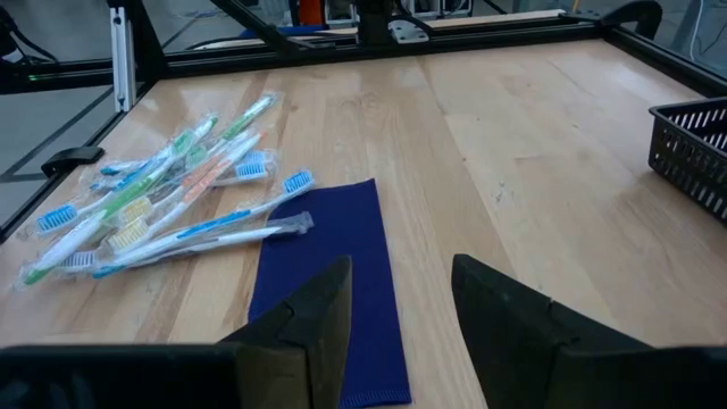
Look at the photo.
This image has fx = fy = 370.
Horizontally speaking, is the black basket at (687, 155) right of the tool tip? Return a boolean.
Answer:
true
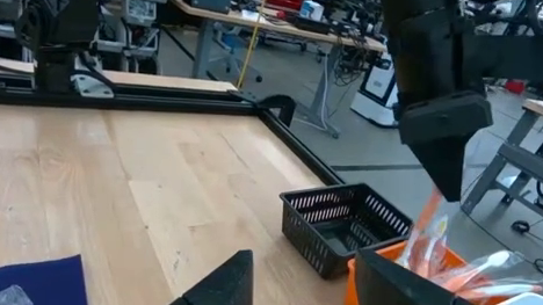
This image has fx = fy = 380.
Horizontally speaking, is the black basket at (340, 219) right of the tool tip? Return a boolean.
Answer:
true
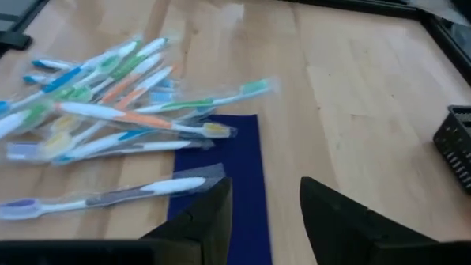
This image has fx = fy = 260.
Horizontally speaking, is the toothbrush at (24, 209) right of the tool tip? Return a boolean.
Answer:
false
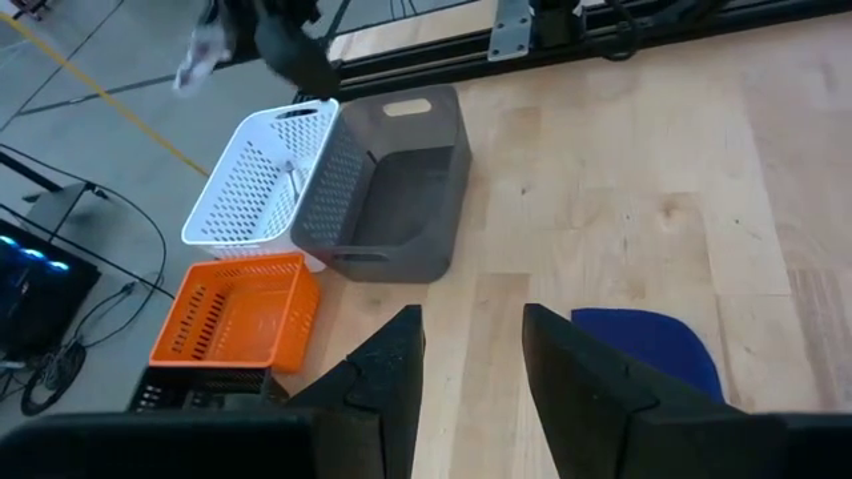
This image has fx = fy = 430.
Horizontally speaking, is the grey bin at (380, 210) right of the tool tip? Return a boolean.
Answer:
false
